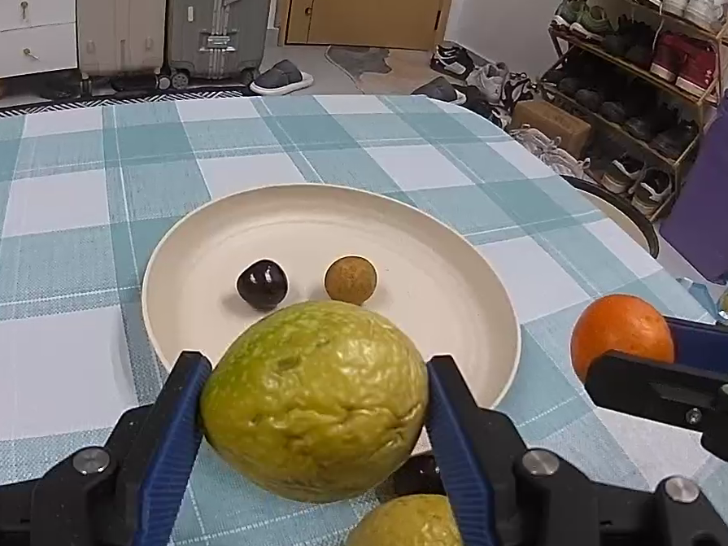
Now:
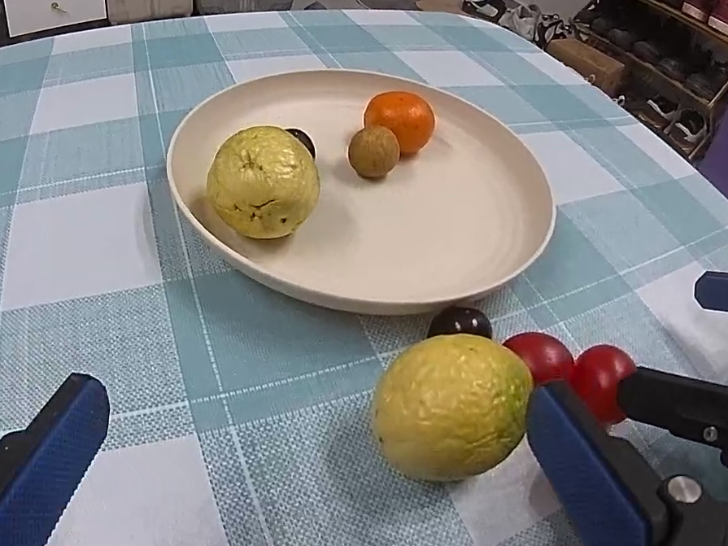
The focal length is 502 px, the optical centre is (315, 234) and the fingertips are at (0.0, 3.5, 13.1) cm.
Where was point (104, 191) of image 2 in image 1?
[79, 314]
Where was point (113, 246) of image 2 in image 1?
[90, 379]
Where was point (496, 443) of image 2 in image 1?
out of view
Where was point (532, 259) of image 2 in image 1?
[498, 395]
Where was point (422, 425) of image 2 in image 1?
out of view
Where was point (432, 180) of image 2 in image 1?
[402, 306]
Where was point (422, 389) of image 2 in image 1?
out of view
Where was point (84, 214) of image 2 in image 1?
[60, 338]
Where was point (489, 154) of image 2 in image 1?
[456, 275]
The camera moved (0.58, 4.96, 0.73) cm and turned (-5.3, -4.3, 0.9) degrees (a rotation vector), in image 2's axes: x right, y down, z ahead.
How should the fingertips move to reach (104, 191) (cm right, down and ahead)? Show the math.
Same point in image 1: (79, 314)
Lens distortion: too large to triangulate
Estimated depth ≈ 28.1 cm
Right of the camera ≈ -12.7 cm
Down from the camera ≈ -2.6 cm
Offset = (right, down, depth) − fingertips = (-12.7, -2.6, 28.1) − (0.0, 3.5, 13.1) = (-12.7, -6.1, 15.0) cm
Would the fingertips close on that exact spot? no
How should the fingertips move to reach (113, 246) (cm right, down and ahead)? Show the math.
Same point in image 1: (90, 379)
Lens distortion: too large to triangulate
Estimated depth ≈ 24.8 cm
Right of the camera ≈ -10.6 cm
Down from the camera ≈ 0.7 cm
Offset = (right, down, depth) − fingertips = (-10.6, 0.7, 24.8) − (0.0, 3.5, 13.1) = (-10.6, -2.8, 11.7) cm
Would the fingertips close on that exact spot? no
